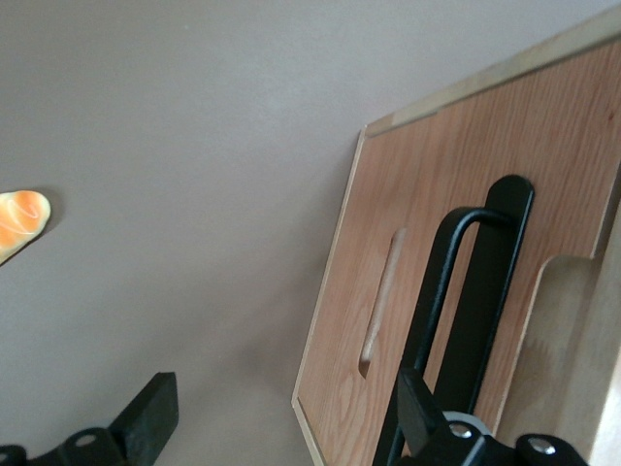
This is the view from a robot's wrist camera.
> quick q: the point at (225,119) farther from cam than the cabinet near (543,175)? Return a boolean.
True
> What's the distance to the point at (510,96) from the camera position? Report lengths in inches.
Approximately 8.1 inches
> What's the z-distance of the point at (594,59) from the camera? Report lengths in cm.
Approximately 16.3 centimeters
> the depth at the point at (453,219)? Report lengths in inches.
Approximately 7.1 inches
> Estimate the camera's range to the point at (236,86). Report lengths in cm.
Approximately 38.3 centimeters
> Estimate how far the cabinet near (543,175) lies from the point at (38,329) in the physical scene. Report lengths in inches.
Approximately 17.1 inches
